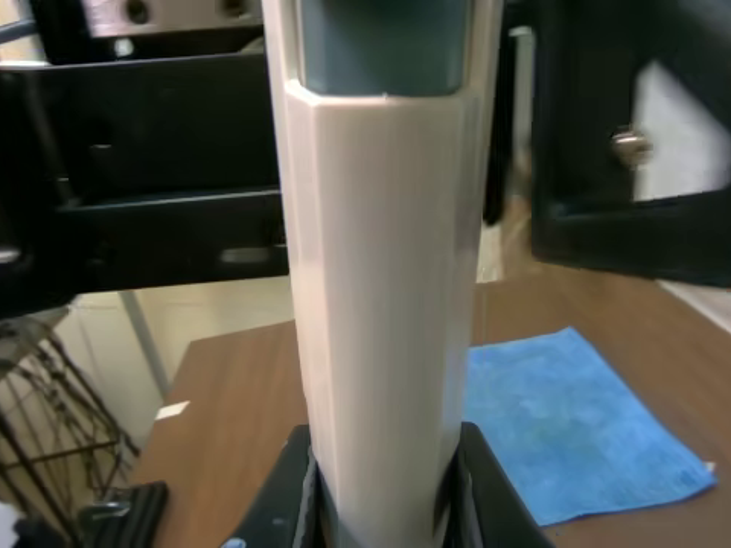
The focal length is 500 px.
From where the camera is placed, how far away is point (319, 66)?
0.05 metres

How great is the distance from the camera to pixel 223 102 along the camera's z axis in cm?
10.5

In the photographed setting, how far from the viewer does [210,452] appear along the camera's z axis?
630mm

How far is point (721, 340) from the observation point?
25.49 inches

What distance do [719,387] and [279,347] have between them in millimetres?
616

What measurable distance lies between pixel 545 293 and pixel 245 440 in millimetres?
529

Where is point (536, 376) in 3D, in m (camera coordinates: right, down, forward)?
(0.225, 0.135, 0.647)

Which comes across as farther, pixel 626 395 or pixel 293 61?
pixel 626 395

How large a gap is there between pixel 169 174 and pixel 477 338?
68.9 centimetres

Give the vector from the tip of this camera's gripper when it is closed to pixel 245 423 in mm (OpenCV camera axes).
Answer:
(-163, 169, 570)

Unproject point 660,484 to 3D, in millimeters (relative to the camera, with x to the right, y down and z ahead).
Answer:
(285, 204, 469)

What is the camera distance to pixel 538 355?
0.69 metres

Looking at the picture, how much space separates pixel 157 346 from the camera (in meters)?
1.55

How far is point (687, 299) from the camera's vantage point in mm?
741

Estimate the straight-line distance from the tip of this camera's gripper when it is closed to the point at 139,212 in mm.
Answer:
69

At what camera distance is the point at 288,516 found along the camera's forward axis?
0.218 ft

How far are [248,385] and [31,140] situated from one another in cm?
68.9

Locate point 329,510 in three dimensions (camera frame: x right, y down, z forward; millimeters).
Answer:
(-5, 33, 70)

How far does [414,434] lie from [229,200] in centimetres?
6.7

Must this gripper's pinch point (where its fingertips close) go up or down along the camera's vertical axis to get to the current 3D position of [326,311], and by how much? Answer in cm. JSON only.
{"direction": "up", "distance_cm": 2.7}

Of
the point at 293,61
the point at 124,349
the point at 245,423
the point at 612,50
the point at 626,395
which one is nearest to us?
the point at 293,61

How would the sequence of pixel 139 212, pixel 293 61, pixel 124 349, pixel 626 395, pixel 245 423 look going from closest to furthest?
pixel 293 61 → pixel 139 212 → pixel 626 395 → pixel 245 423 → pixel 124 349

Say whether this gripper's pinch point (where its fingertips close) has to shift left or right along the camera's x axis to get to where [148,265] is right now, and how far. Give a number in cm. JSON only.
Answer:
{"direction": "left", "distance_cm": 5.2}

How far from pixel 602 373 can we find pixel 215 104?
0.64 m

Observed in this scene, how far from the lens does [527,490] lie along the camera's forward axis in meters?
0.49

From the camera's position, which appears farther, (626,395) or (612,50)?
(626,395)

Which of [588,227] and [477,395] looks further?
[477,395]
